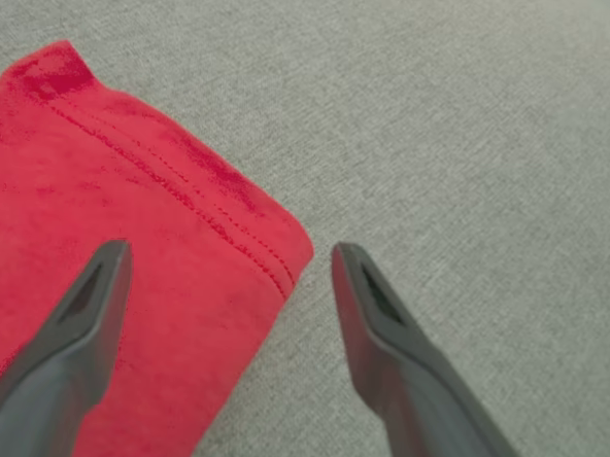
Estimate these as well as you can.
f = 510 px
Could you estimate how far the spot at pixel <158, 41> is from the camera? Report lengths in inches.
8.0in

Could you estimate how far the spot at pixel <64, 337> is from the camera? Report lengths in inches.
2.9in

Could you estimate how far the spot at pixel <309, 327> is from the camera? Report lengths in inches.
6.1in

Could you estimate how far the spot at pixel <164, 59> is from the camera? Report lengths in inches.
7.7in

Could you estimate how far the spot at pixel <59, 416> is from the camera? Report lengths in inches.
2.6in

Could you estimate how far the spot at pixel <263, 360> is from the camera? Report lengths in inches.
5.6in

